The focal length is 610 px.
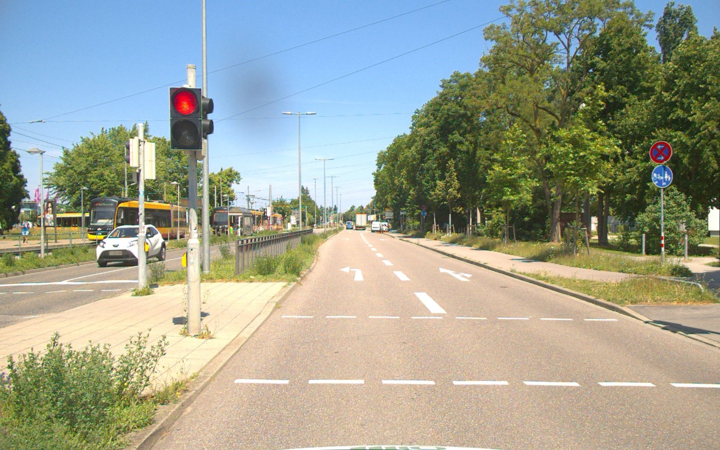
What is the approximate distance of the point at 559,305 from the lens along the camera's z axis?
37.2ft

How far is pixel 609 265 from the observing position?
60.2 feet

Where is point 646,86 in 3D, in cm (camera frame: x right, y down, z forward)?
(1673, -765, 3608)

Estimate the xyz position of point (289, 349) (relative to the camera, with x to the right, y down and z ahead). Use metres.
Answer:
(-0.93, 1.48, 7.33)

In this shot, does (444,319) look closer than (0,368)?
No

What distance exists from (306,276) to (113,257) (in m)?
9.87

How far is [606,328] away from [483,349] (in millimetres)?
2773

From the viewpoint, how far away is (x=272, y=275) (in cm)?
1500

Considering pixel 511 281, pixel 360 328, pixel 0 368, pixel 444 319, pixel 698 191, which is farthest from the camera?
pixel 698 191

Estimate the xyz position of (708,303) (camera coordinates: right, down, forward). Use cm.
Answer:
(607, 139, 1070)

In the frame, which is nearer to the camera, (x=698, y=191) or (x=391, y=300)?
(x=391, y=300)

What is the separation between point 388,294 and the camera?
12965 millimetres

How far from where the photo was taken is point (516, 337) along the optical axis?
8175 millimetres

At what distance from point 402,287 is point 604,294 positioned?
4555 mm

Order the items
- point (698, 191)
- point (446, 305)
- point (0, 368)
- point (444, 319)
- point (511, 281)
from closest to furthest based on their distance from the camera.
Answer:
point (0, 368), point (444, 319), point (446, 305), point (511, 281), point (698, 191)

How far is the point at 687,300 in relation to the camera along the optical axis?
10952 mm

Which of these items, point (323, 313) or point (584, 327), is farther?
point (323, 313)

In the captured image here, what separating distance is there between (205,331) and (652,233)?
2404cm

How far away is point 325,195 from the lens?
71.2 metres

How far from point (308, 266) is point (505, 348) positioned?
11.9 meters

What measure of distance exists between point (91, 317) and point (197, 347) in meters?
2.93

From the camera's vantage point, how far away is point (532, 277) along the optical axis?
16268mm

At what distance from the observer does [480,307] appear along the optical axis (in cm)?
1105
